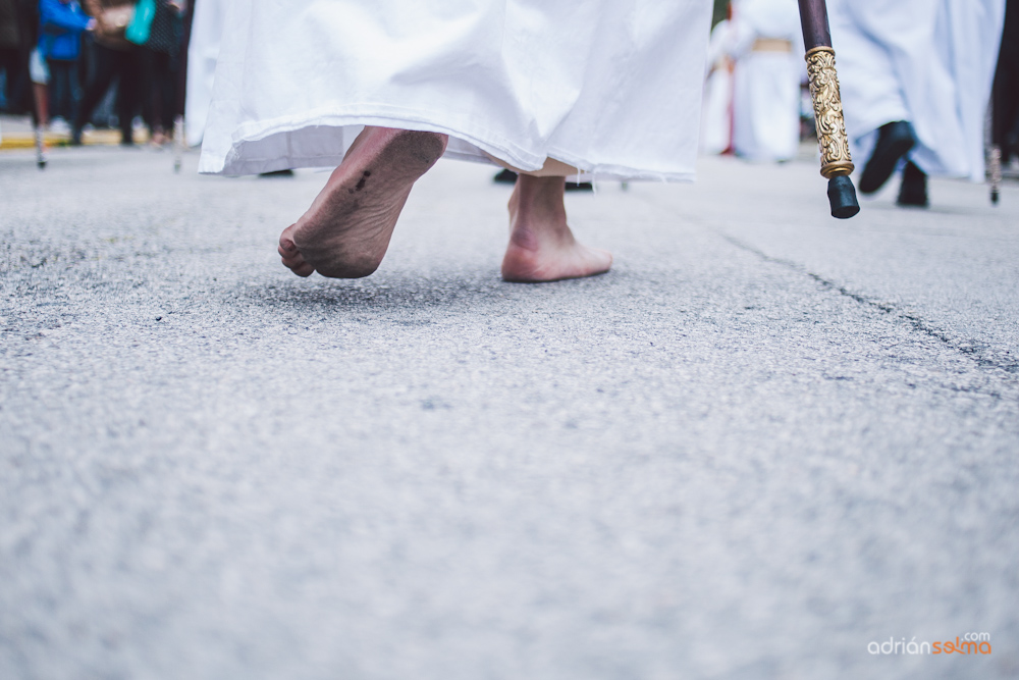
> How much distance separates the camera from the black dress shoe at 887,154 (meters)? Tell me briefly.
Depth: 3.12 m.
